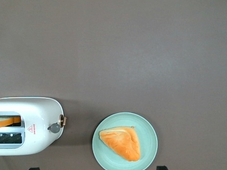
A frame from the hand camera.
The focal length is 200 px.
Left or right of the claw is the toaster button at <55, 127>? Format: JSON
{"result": "left"}

